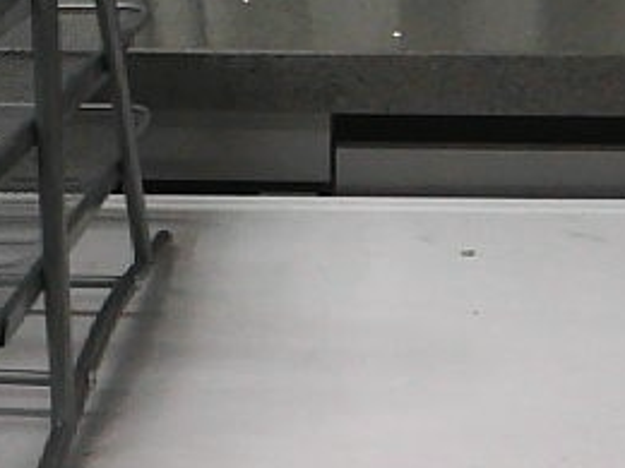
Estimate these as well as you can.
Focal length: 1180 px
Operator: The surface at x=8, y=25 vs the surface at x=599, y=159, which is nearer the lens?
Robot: The surface at x=8, y=25.
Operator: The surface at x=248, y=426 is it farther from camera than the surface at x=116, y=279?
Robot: No.
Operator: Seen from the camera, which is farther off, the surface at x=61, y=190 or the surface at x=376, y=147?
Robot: The surface at x=376, y=147.
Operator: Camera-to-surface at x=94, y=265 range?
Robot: 0.628 m.
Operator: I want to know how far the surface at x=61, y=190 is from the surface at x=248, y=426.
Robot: 0.126 m.
